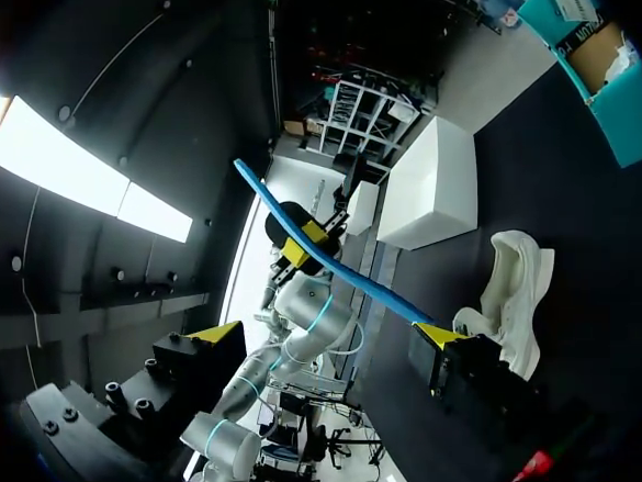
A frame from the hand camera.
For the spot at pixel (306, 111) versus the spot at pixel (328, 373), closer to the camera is the spot at pixel (328, 373).
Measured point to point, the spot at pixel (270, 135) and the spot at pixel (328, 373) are 485 cm apart.
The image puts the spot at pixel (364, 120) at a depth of 399 cm.
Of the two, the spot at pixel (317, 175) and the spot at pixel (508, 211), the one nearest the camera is the spot at pixel (508, 211).
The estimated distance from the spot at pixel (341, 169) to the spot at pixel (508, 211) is 446 cm.
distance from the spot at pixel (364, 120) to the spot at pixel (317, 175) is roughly 170 cm
